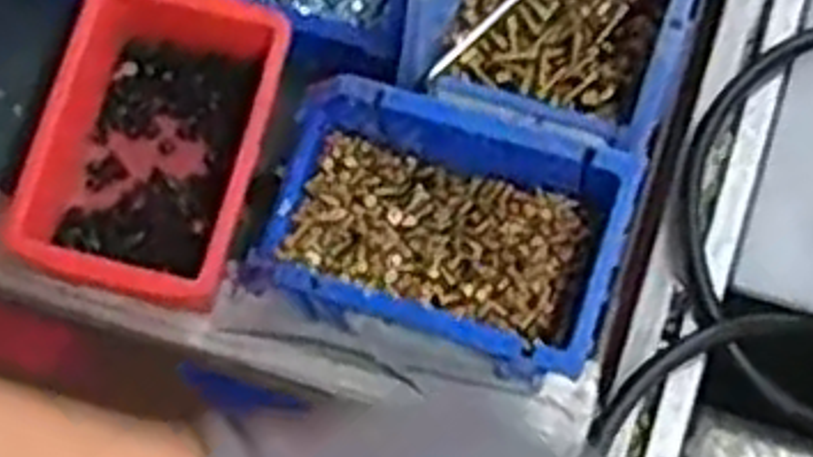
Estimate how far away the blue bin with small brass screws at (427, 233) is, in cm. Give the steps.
Edges: (285, 168), (618, 280)
Actual size ≈ 16.1 cm
Size in pixels = √((618 − 285)² + (280 − 168)²) = 351 px
Focal length ≈ 1310 px
Depth = focal length × actual size ÷ size in pixels = 1310 × 16.1 ÷ 351 = 60.1 cm
